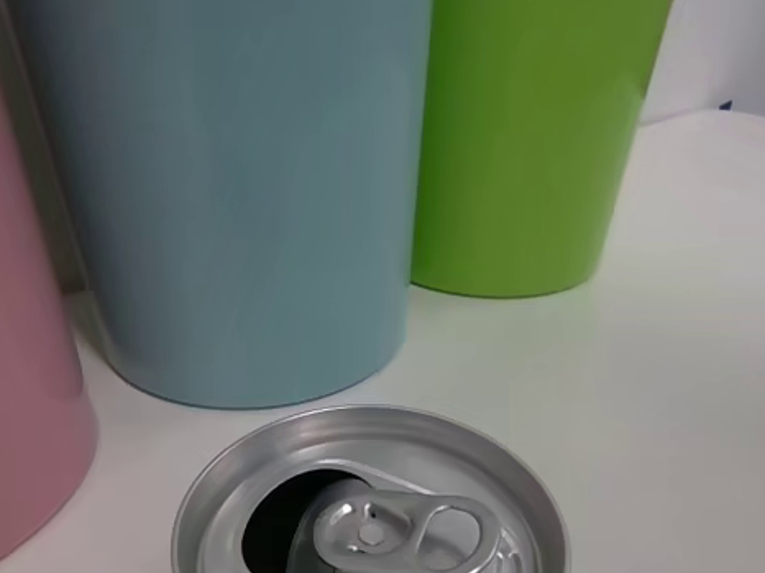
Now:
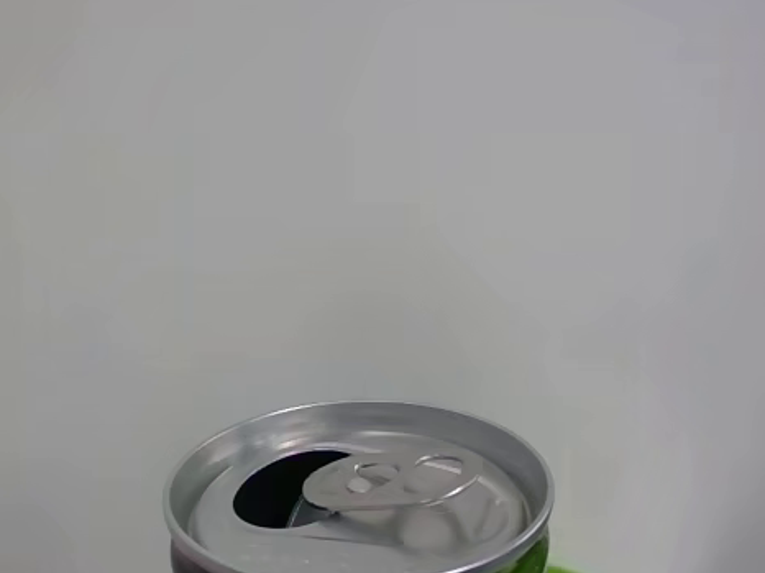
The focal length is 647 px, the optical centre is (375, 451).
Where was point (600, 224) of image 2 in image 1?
out of view
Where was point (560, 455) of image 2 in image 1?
out of view
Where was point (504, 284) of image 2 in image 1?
out of view
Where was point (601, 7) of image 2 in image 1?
out of view
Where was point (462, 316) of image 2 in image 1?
out of view
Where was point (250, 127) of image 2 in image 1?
out of view
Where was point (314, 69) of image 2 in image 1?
out of view
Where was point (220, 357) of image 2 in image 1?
out of view
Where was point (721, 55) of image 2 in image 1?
out of view
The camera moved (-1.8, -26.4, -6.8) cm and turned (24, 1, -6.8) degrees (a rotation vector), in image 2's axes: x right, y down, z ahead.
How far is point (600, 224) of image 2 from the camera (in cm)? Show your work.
Same point in image 1: out of view, so can't triangulate
Estimated depth ~ 47.0 cm
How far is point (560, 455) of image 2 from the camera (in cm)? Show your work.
Same point in image 1: out of view, so can't triangulate
Estimated depth ~ 53.8 cm
